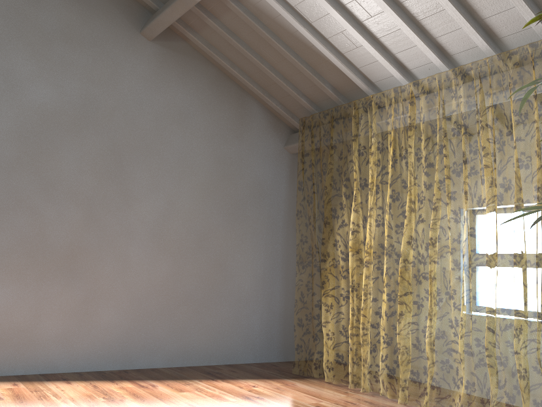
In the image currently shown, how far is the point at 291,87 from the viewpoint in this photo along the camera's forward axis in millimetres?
5828

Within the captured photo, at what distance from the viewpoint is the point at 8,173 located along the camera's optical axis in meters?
4.98

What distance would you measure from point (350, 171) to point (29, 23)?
11648mm

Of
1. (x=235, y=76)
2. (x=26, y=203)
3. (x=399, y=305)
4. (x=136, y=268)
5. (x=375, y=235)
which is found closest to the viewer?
(x=26, y=203)

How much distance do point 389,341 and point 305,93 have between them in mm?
9651

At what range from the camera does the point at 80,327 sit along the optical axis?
17.1 feet

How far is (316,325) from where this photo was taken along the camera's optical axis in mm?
16167

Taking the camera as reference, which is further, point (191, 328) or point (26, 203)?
point (191, 328)

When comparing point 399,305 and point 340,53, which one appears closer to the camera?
point 340,53

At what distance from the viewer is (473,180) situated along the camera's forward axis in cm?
1288

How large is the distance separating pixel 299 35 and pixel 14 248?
309cm

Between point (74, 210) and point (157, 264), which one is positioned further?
point (157, 264)

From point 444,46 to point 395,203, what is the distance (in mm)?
10351

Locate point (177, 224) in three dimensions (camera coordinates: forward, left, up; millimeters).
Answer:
(5805, 935, -205)

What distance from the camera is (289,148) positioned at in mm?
6534

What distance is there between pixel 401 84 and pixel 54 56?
3146 mm

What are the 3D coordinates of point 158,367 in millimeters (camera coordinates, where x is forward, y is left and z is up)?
(5596, 1077, -1566)

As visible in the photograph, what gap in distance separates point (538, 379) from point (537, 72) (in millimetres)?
5803

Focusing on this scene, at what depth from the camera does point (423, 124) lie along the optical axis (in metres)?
13.3

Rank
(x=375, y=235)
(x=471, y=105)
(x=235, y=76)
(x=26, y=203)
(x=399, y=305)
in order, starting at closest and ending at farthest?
1. (x=26, y=203)
2. (x=235, y=76)
3. (x=471, y=105)
4. (x=375, y=235)
5. (x=399, y=305)

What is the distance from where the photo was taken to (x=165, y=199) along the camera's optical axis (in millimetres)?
5754

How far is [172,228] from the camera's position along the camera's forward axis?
5771 mm

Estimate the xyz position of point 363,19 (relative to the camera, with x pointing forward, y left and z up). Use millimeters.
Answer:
(4578, -734, 1466)
